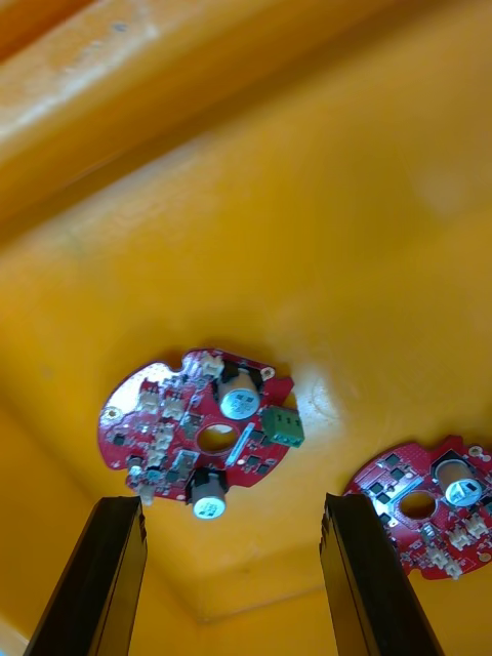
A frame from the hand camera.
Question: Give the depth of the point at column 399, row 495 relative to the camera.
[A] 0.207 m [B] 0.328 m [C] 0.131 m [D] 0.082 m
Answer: [A]

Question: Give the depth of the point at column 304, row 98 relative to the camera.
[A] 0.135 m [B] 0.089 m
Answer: [A]

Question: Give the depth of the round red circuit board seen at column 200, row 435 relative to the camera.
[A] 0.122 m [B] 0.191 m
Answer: [B]

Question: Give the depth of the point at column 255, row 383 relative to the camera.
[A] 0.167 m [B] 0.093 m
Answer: [A]

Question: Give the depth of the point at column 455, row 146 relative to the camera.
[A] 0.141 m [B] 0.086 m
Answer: [A]

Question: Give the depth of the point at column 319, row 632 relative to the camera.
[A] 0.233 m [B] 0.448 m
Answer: [A]

